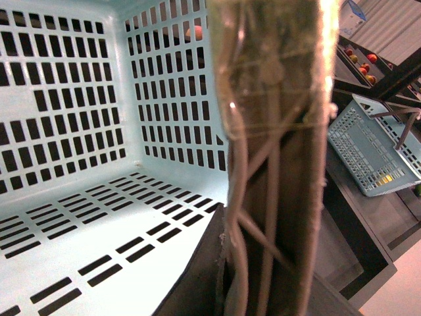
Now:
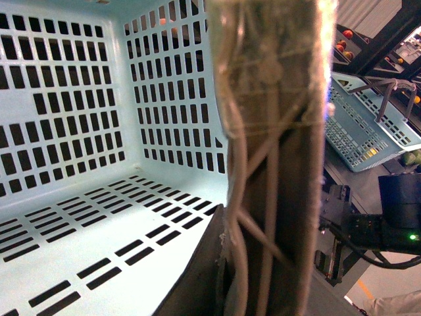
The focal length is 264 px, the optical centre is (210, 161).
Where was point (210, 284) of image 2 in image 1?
on the gripper
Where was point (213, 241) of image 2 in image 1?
on the gripper
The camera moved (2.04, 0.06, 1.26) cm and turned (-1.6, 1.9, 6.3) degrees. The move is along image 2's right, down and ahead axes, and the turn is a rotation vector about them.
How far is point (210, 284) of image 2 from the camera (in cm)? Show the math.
In image 1: it moves with the camera, so can't triangulate
Depth ≈ 6.8 cm
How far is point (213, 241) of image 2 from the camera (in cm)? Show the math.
In image 1: it moves with the camera, so can't triangulate
Depth ≈ 8.0 cm
